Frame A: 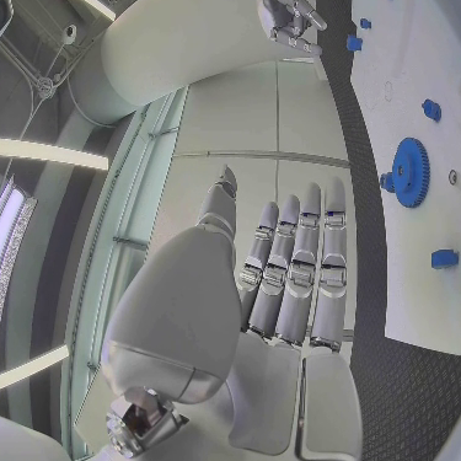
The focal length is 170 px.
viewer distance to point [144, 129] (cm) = 180
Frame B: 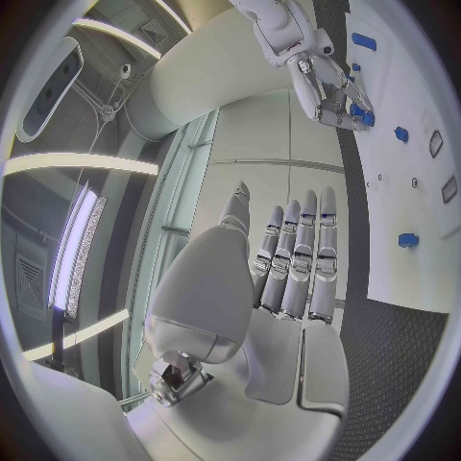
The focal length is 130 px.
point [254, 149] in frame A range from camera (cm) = 129
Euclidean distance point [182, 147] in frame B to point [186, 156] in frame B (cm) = 13
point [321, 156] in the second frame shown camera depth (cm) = 100
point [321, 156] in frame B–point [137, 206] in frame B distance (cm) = 236
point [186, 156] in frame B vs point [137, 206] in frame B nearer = point [137, 206] in frame B
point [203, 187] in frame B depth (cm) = 158
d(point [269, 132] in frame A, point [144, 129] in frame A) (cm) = 154
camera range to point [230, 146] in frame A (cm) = 138
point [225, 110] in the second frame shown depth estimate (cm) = 172
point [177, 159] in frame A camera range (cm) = 156
